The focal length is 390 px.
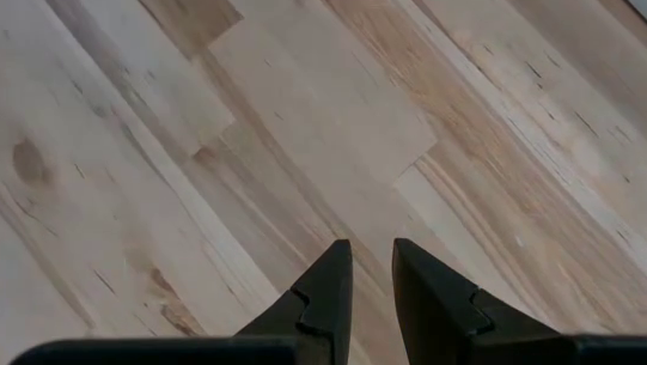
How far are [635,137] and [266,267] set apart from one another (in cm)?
22.9

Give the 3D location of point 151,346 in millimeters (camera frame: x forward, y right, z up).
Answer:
(36, -16, -15)

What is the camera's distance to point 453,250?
21.4 centimetres

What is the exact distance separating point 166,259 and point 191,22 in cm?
14.5

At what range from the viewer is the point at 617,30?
23.3 centimetres

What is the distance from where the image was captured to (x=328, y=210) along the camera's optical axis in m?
0.220

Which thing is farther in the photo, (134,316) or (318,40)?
(318,40)

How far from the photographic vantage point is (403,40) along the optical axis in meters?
0.237

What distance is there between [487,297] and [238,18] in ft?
0.749

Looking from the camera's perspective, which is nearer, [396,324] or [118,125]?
[396,324]

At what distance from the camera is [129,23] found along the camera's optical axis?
245 mm

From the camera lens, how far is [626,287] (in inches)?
8.13

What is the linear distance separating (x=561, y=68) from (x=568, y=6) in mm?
43

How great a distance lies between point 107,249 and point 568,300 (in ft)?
0.850

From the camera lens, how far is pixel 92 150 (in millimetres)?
231

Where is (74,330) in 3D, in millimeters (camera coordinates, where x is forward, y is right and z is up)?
(213, -136, -81)

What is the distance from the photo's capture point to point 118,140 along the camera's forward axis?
0.232 meters

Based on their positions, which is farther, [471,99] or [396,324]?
[471,99]

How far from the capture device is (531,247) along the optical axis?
0.212 m

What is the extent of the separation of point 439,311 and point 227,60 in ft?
0.695

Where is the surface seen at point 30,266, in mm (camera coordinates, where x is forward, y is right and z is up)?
(220, -164, -47)
